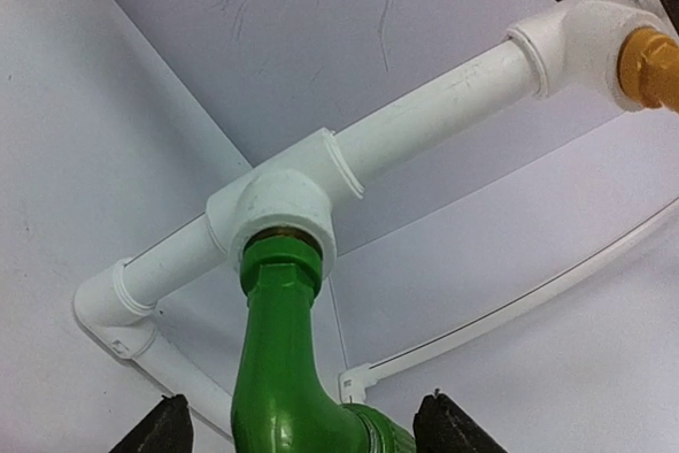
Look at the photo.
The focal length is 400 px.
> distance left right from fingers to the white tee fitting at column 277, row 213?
left by 1.1 cm
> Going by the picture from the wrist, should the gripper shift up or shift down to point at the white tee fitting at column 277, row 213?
up
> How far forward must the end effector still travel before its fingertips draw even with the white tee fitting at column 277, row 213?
approximately 5.6 cm
